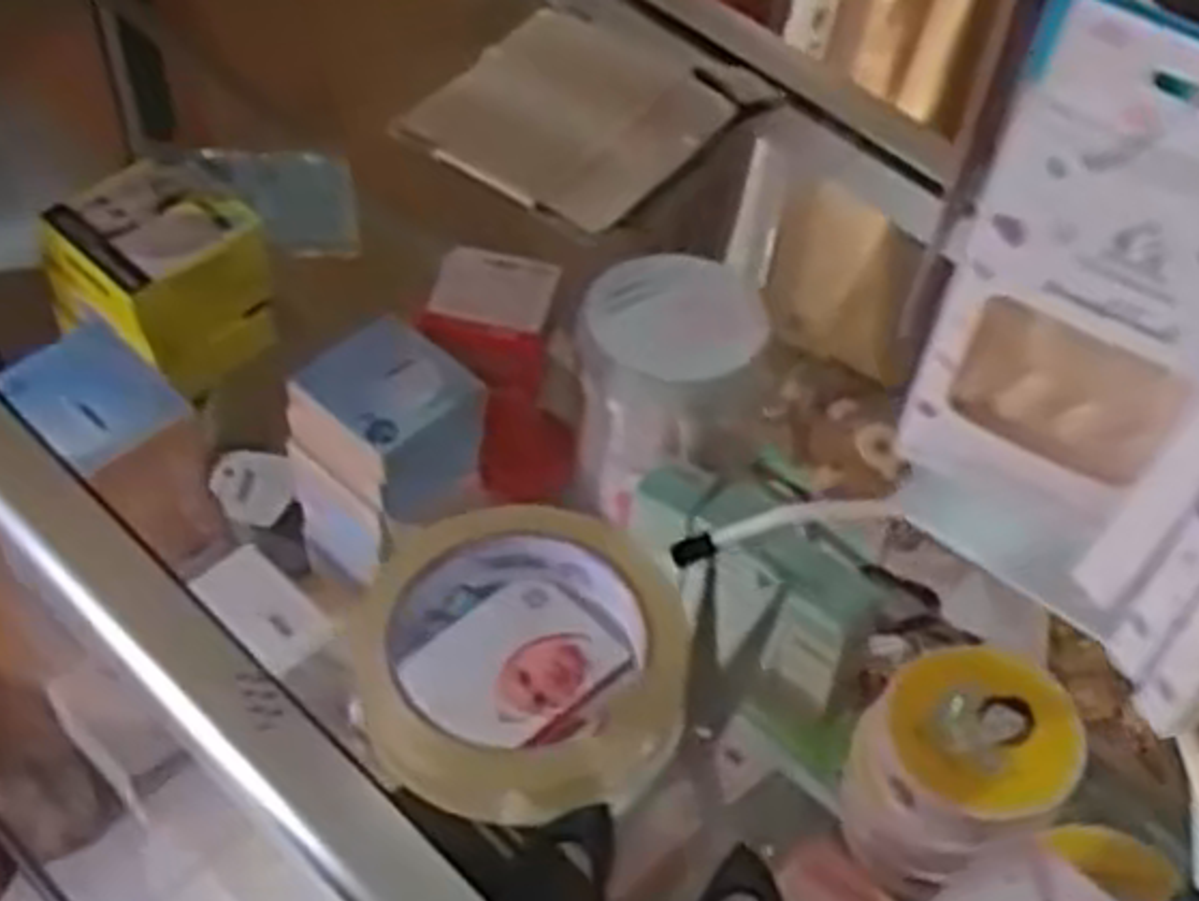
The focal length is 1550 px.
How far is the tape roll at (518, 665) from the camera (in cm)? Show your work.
Endpoints: (345, 651), (691, 651)
True size: about 10.5 cm
Size in the image = 691 - 345 = 346 px
Distance = focal length * true size / size in the image = 1550 * 10.5 / 346 = 47.0 cm
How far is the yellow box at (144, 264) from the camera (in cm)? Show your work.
Endpoints: (187, 165), (187, 398)
True size: about 12.4 cm
Size in the image = 398 - 165 = 233 px
Distance = focal length * true size / size in the image = 1550 * 12.4 / 233 = 82.5 cm
